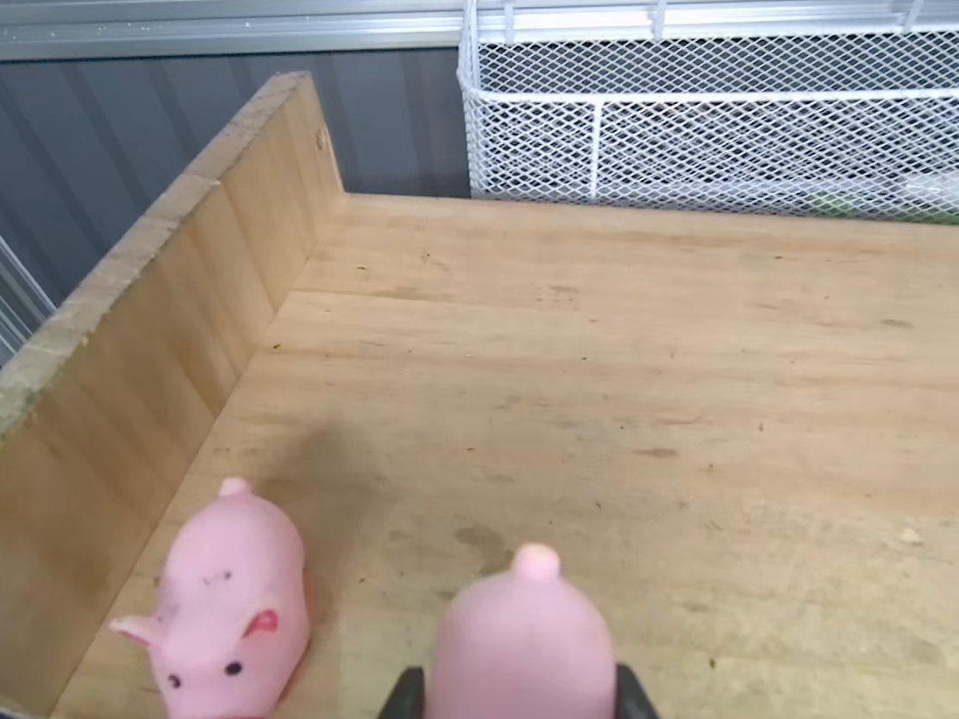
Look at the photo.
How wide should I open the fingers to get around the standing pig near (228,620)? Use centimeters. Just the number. 4
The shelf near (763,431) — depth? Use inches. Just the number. 7
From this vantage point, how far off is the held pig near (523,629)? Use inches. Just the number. 3
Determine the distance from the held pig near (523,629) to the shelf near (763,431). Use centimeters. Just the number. 12
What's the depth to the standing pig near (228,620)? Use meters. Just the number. 0.12
